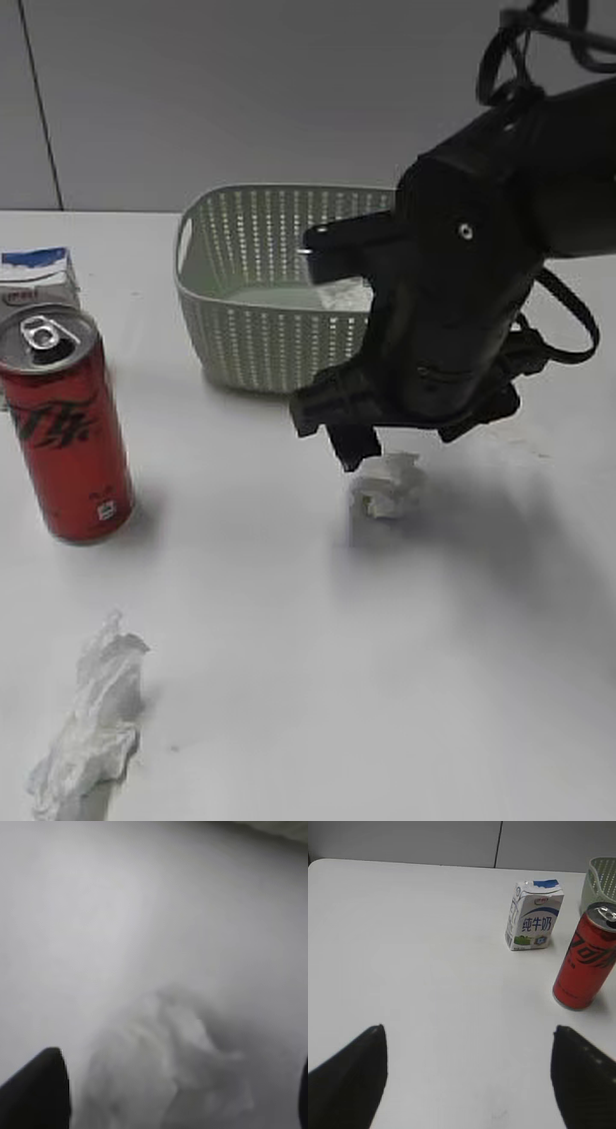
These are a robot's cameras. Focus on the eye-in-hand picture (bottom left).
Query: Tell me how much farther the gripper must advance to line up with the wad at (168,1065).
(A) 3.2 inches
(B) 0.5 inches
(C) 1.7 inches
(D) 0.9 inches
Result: (C) 1.7 inches
